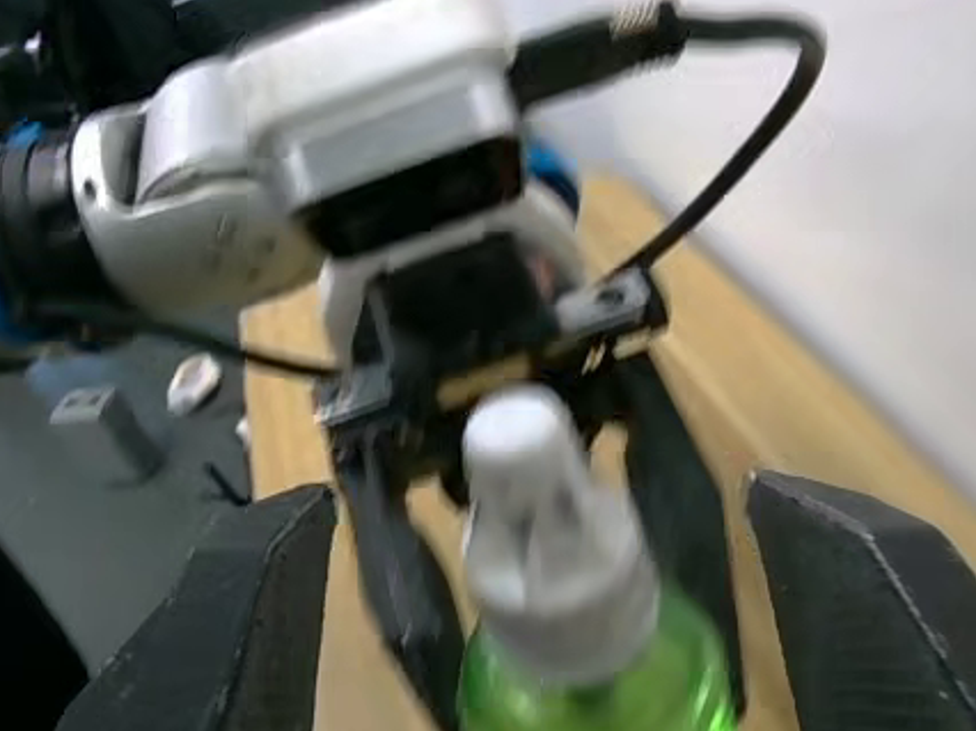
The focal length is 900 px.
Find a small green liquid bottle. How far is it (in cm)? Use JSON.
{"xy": [596, 718], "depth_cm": 13.0}
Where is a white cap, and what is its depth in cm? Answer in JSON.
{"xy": [562, 574], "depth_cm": 11.8}
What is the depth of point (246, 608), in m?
0.071
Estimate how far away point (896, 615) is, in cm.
7.0
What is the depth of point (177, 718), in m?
0.062
